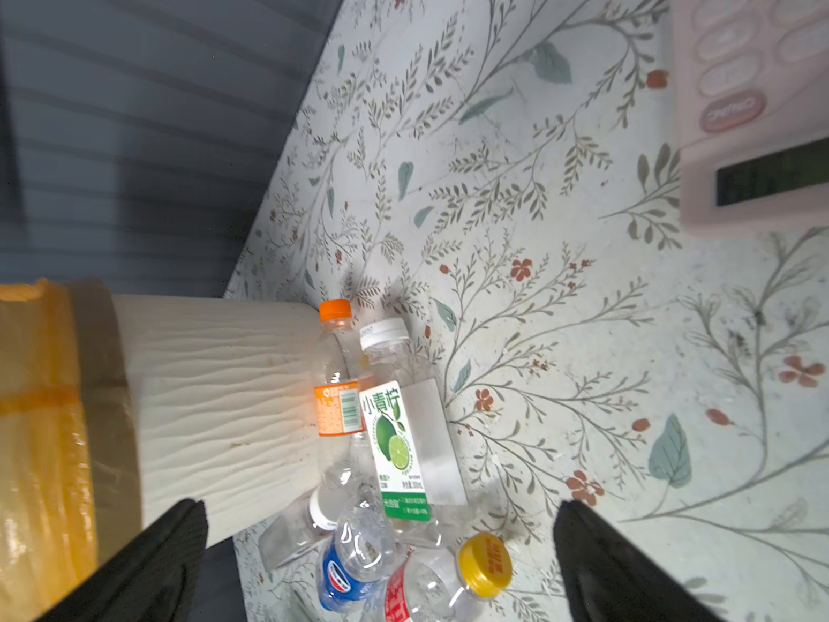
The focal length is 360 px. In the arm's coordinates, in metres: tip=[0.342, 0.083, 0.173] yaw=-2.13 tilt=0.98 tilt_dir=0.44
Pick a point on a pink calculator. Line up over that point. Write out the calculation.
Pink calculator: at (793, 74)
Where the gripper would land: (608, 412)
Gap right in the picture ≈ 0.068 m
Gap up in the picture ≈ 0.127 m
Picture right, in the arm's axes = (cos(yaw), sin(yaw)) = (cos(-2.13), sin(-2.13)) = (-0.531, -0.848)
Picture up, in the arm's axes = (-sin(yaw), cos(yaw)) = (0.848, -0.531)
Move = gap right × picture right + gap up × picture up = 0.068 × (-0.531, -0.848) + 0.127 × (0.848, -0.531) = (0.072, -0.125) m
Goal = tip + move = (0.342, 0.083) + (0.072, -0.125) = (0.414, -0.042) m
Distance to move = √(0.072² + (-0.125)²) = 0.144 m
Already lined up (within 0.02 m)? 0.144 ≥ 0.02, so no
